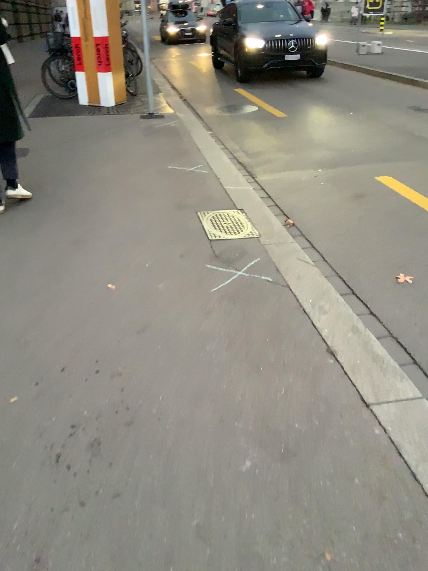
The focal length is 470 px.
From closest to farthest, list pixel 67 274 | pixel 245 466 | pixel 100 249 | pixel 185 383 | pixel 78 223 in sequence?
pixel 245 466 < pixel 185 383 < pixel 67 274 < pixel 100 249 < pixel 78 223

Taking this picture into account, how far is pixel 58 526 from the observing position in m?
1.40

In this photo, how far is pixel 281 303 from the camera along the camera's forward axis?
98.1 inches

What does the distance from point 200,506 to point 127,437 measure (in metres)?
0.38

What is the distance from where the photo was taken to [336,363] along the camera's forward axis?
207cm

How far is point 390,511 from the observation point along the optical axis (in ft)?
4.77

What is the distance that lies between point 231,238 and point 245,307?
2.86 feet

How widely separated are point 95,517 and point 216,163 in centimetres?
390

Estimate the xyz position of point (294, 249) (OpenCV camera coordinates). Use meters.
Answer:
(0.54, -0.19, 3.12)

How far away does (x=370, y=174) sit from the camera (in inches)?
182

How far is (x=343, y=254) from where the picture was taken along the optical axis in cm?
318

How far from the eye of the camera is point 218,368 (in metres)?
2.03

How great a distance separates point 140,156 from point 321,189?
190 cm

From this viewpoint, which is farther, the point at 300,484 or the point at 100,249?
the point at 100,249

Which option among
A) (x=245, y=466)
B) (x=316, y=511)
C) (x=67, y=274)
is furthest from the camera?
(x=67, y=274)

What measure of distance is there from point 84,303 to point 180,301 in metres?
0.50

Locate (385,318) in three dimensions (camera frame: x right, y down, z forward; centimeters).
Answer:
(91, 21, 249)

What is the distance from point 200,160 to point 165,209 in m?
1.39

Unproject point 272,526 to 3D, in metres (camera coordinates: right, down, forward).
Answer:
(0.17, 0.73, 1.40)

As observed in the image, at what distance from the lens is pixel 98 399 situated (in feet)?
6.09

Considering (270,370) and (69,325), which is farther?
(69,325)

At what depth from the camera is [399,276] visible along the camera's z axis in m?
2.84

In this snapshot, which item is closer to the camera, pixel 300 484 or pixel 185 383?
pixel 300 484
